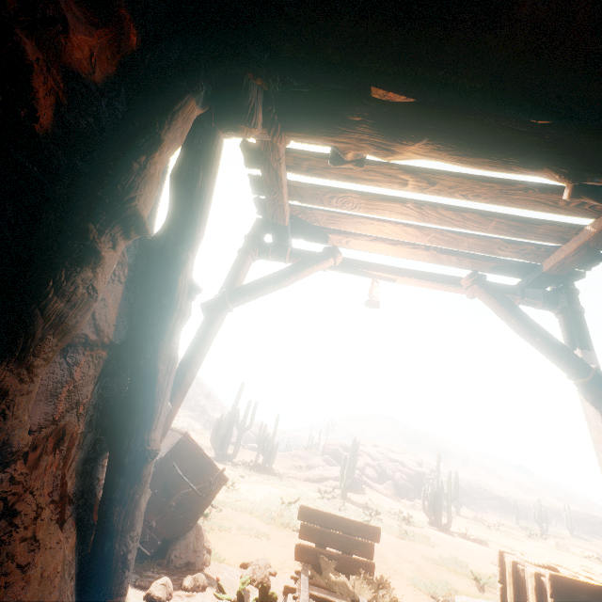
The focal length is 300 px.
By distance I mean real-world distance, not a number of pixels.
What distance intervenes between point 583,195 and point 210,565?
5.99 meters

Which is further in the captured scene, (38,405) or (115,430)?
(115,430)

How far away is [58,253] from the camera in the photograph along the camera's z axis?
5.02 feet

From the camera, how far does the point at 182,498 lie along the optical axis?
3.88 meters

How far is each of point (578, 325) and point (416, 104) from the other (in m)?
3.76

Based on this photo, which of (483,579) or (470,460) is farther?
(470,460)

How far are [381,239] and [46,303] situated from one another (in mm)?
3957

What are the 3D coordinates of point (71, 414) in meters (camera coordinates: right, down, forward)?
(-1.62, 0.80, 2.13)

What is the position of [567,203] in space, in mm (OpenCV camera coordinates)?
(2834, -1035, 3199)

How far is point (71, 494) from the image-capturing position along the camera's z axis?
2.23m

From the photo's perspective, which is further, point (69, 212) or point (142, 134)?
point (142, 134)

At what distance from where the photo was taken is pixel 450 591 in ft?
21.3

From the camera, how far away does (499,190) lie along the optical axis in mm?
3252

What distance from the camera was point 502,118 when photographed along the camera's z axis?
2.24 meters

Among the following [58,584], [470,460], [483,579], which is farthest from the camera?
[470,460]

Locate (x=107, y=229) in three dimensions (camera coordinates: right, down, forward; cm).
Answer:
(-111, -41, 172)

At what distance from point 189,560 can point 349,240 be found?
4.75 meters

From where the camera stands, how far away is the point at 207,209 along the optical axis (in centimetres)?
272

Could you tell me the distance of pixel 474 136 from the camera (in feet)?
7.58

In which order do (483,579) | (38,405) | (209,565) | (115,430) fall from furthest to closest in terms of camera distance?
(483,579) → (209,565) → (115,430) → (38,405)

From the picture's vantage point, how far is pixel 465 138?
2.34m

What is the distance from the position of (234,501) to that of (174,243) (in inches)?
409

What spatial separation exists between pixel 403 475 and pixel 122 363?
31.6 meters
